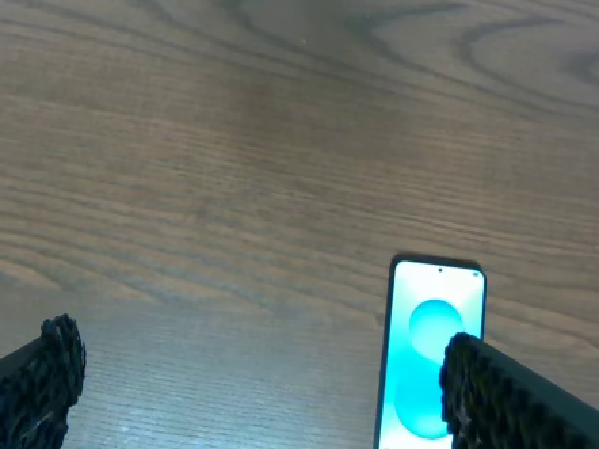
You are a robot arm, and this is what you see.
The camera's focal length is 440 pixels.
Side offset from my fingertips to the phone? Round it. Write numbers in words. right: five inches
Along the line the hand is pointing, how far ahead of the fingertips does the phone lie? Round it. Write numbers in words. eight inches
